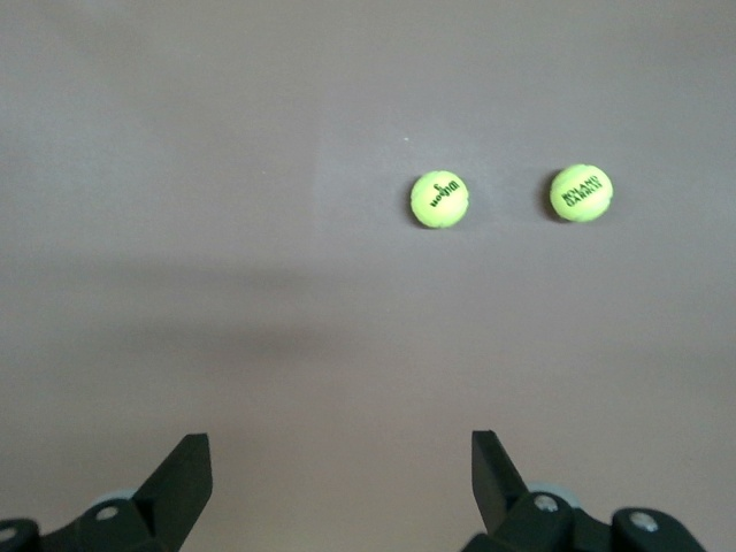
need width of the yellow-green tennis ball seen at <441, 196>
roughly 6.9cm
i need the depth for the yellow-green tennis ball seen at <441, 196>
roughly 52.9cm
